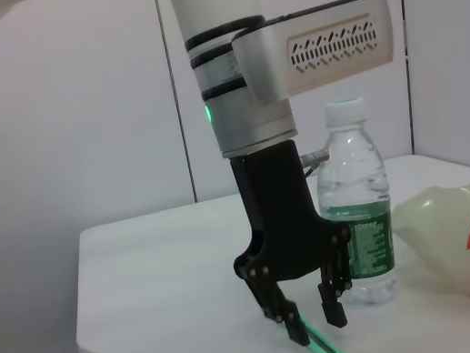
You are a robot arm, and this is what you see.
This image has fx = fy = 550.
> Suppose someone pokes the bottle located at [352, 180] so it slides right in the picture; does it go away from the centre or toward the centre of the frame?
Away from the centre
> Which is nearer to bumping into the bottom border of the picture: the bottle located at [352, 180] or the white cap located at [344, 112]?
The bottle
